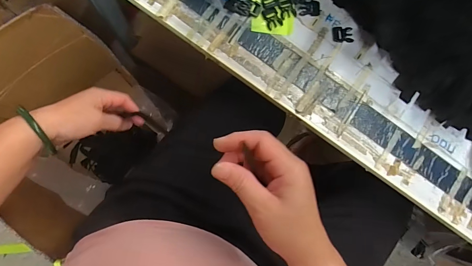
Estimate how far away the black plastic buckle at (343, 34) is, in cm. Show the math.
Edge pixels: (332, 34), (352, 34)
True span ≈ 2.9 cm
Apparent span = 352 − 332 = 20 px
Focal length ≈ 300 px
Distance from the camera = focal length × true span / apparent span = 300 × 2.9 / 20 = 43.5 cm
